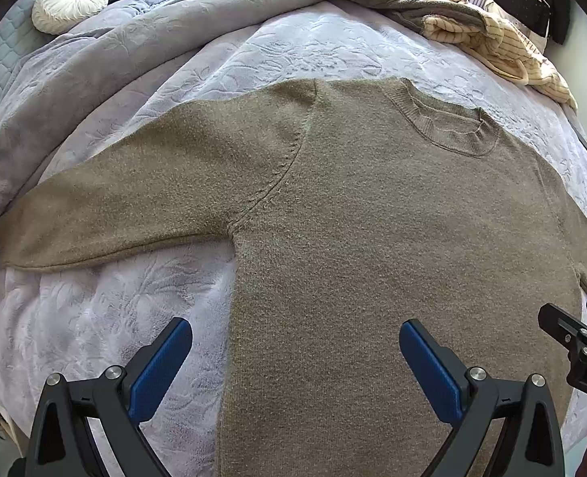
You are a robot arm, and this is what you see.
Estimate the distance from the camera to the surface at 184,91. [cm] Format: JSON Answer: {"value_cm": 24.7}
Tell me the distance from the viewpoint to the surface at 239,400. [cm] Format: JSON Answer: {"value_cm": 14.2}
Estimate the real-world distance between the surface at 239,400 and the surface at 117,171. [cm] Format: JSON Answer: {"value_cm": 24.4}
